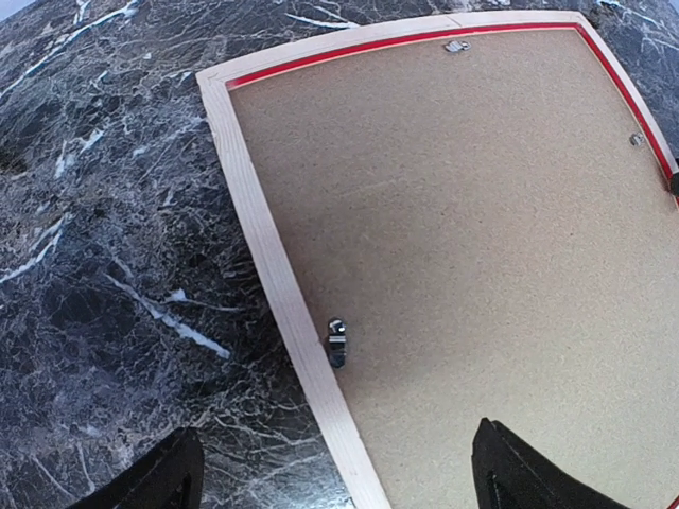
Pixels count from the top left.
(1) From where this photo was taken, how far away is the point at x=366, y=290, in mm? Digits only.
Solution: 185
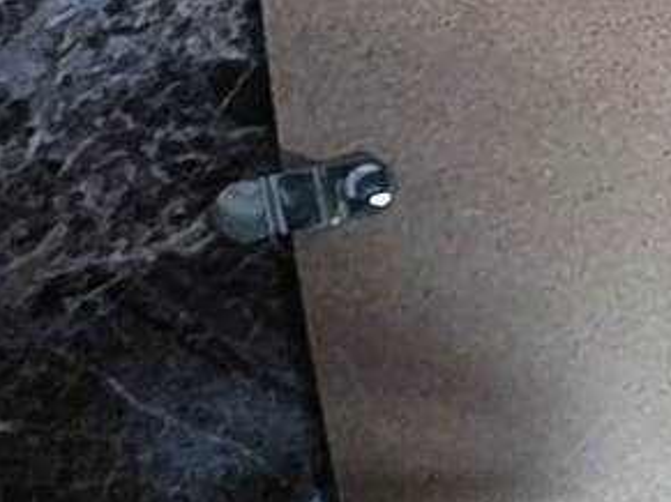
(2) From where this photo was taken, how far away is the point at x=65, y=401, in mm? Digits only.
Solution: 89
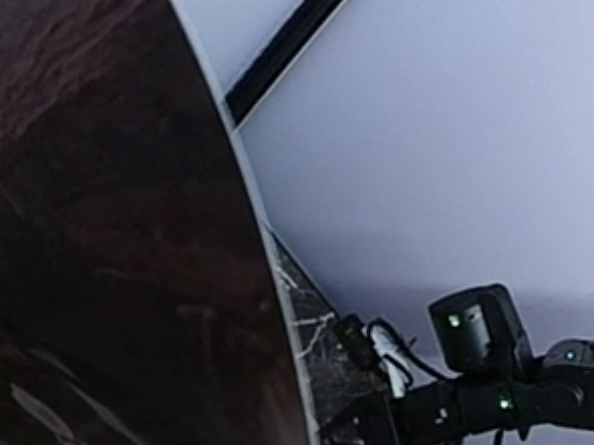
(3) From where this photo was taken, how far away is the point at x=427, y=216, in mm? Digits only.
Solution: 863
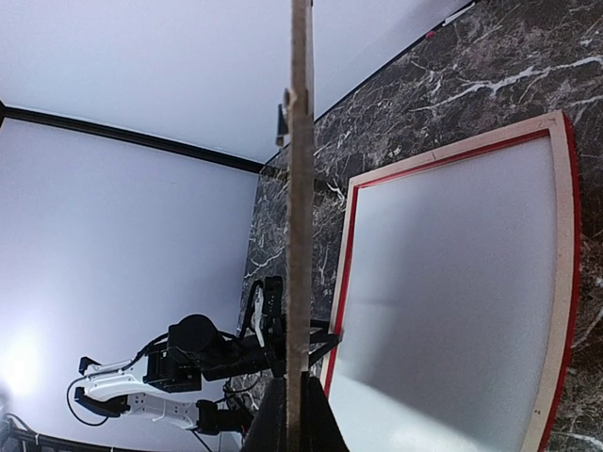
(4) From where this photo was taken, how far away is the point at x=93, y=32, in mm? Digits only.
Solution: 473
